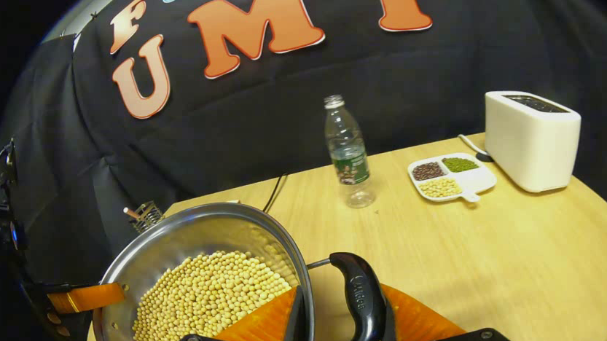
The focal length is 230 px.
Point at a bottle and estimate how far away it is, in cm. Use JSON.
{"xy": [347, 151], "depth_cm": 37.0}
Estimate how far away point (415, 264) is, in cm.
28.2
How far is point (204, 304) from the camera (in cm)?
16.8
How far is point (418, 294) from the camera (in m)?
0.240
